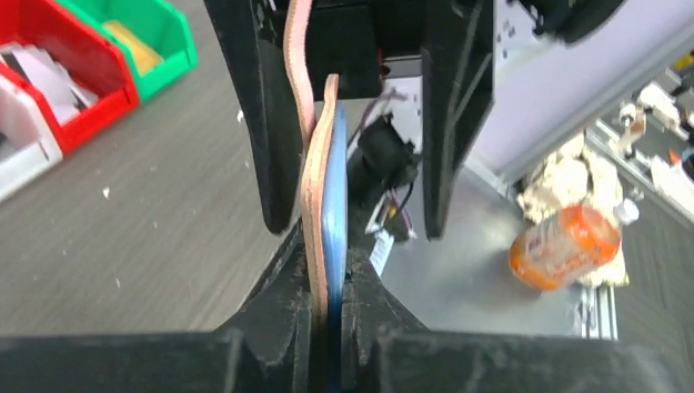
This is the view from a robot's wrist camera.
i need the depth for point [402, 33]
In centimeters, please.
20.1 cm

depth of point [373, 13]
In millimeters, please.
193 mm

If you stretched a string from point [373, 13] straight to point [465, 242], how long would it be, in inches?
25.4 in

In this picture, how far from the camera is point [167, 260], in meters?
0.509 m

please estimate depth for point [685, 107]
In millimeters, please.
875 mm

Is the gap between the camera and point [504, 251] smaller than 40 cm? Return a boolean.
False

